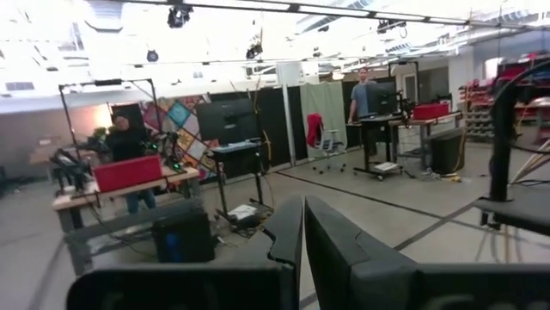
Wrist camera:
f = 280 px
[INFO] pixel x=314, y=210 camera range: 0.09 metres
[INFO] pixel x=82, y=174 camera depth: 2.55 metres
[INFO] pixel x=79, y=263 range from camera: 2.42 metres
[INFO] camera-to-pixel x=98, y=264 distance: 2.74 metres
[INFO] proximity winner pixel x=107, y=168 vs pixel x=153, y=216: pixel x=107, y=168
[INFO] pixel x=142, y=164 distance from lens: 2.50 metres
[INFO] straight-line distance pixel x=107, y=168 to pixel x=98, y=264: 1.11 metres
